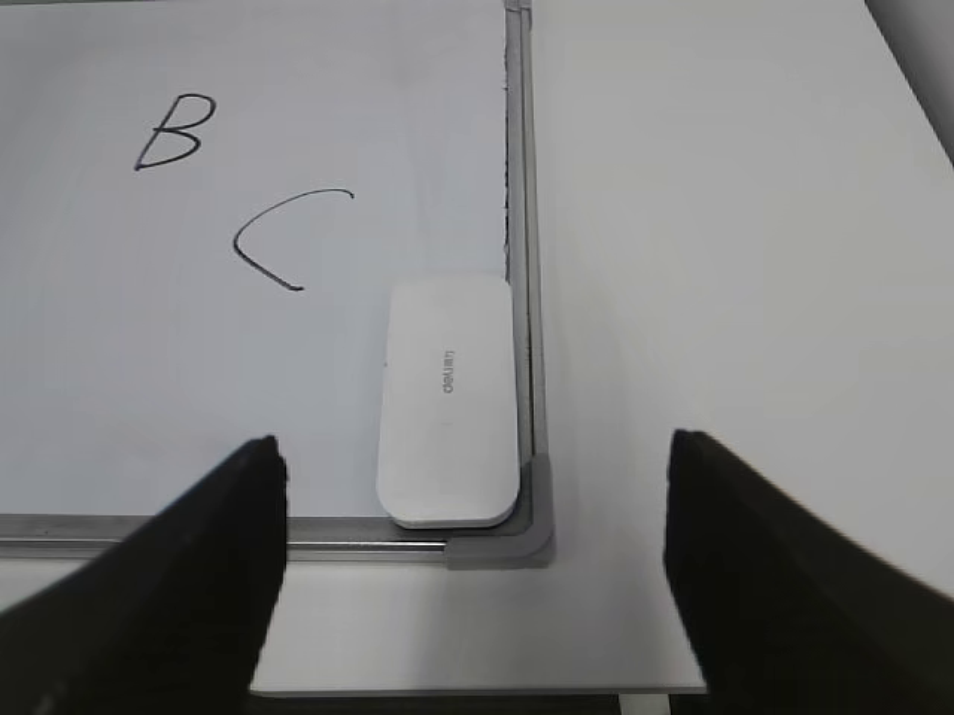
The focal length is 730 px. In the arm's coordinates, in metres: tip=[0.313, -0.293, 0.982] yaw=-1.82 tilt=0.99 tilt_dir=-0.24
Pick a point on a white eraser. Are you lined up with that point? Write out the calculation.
White eraser: pixel (449, 404)
Where the gripper would land if it went straight down: (471, 670)
Error right in the picture: about -0.010 m
Error up in the picture: about 0.107 m
Picture right, in the arm's axes = (cos(yaw), sin(yaw)) = (cos(-1.82), sin(-1.82)) = (-0.247, -0.969)
Picture up, in the arm's axes = (-sin(yaw), cos(yaw)) = (0.969, -0.247)
Move = error right * picture right + error up * picture up = -0.010 * (-0.247, -0.969) + 0.107 * (0.969, -0.247) = (0.106, -0.017) m
New position = tip + move = (0.313, -0.293) + (0.106, -0.017) = (0.419, -0.310) m
Distance to move = sqrt(0.106^2 + (-0.017)^2) = 0.107 m
Lined up (within 0.02 m)? 0.107 >= 0.02, so no
